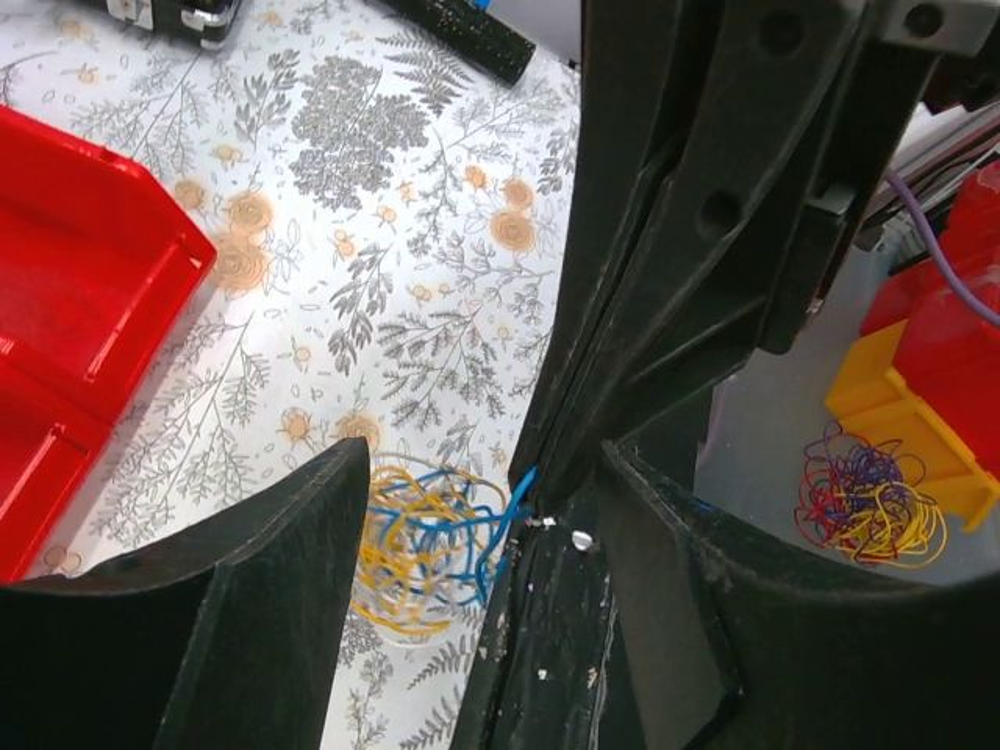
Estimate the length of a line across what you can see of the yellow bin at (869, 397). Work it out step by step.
True size ≈ 17.6 cm
Edge pixels: (854, 344), (953, 513)
Apparent size = sqrt((953 - 854)^2 + (513 - 344)^2) = 196 px
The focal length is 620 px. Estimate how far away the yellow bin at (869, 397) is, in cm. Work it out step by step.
Distance = focal length * true size / apparent size = 620 * 17.6 / 196 = 55.7 cm
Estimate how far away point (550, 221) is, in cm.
52.6
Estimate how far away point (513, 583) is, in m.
0.40
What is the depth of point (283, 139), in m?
0.45
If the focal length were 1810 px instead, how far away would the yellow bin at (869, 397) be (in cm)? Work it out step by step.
Distance = focal length * true size / apparent size = 1810 * 17.6 / 196 = 162.5 cm
